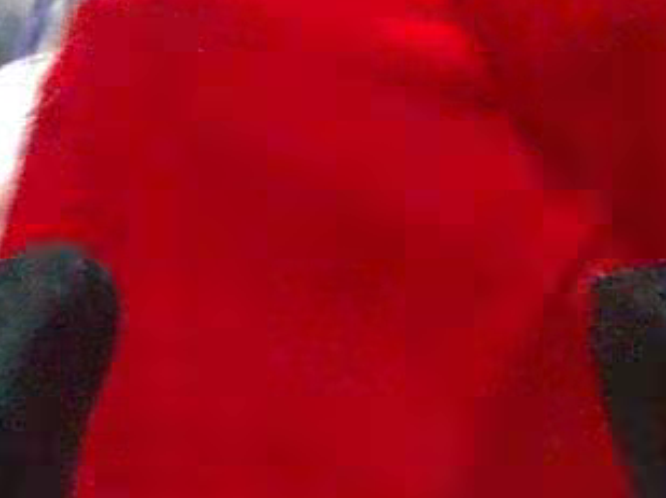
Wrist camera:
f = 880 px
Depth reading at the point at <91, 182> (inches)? Relative to the camera, the point at <91, 182> sits at a depth of 6.6 inches.
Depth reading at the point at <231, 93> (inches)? Relative to the camera, the point at <231, 93> sits at a depth of 5.9 inches.
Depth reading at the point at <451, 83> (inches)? Relative to the camera, the point at <451, 83> sits at a depth of 5.2 inches.
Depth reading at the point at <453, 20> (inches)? Relative to the camera, the point at <453, 20> sits at a depth of 5.0 inches.
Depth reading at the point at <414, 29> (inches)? Relative to the camera, the point at <414, 29> sits at a depth of 5.2 inches.
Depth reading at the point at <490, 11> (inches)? Relative to the camera, the point at <490, 11> sits at a depth of 4.9 inches.
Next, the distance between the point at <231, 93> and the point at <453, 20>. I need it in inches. From the point at <231, 93> to the point at <453, 20> it is 1.7 inches.
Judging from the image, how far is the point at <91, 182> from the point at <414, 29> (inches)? The vector from the point at <91, 182> to the point at <414, 29> has a length of 2.9 inches.
